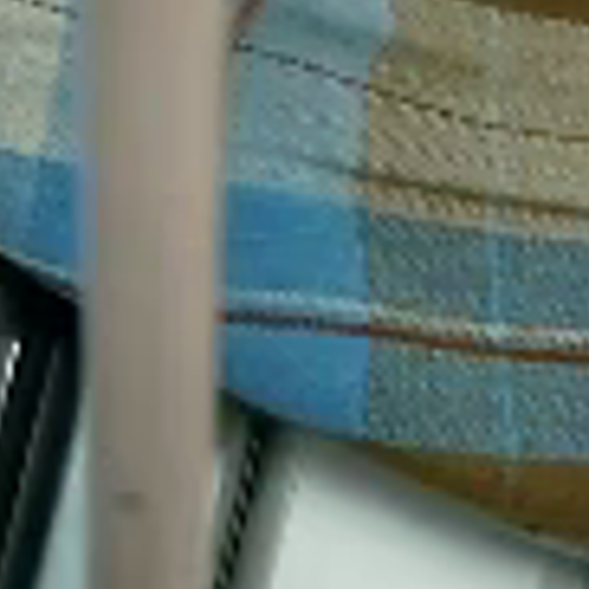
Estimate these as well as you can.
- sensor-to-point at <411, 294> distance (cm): 30.8
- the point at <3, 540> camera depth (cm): 27.9
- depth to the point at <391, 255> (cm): 30.8
